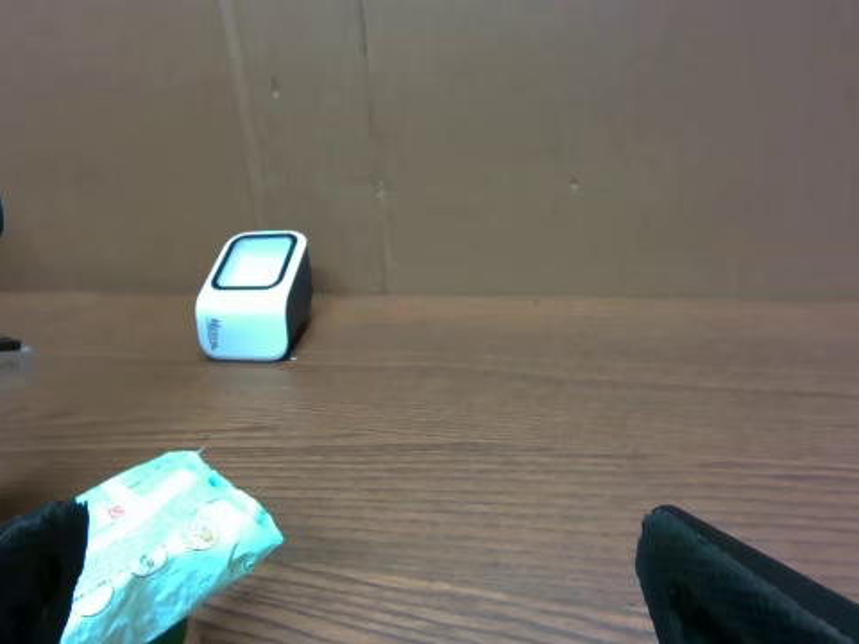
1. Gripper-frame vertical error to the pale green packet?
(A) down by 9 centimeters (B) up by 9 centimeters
A
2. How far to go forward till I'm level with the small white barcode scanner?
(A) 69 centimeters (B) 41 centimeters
B
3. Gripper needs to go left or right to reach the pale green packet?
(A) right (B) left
B
